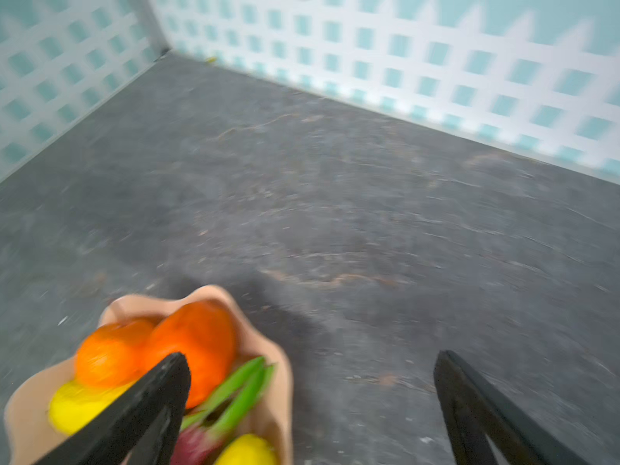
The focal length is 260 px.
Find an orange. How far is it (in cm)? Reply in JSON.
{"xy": [197, 331], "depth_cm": 21.9}
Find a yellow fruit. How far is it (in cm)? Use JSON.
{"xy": [257, 448], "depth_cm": 19.3}
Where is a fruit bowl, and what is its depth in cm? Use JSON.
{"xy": [35, 438], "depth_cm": 22.7}
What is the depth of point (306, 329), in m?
0.303
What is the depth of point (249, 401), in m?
0.216
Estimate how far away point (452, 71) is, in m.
0.415
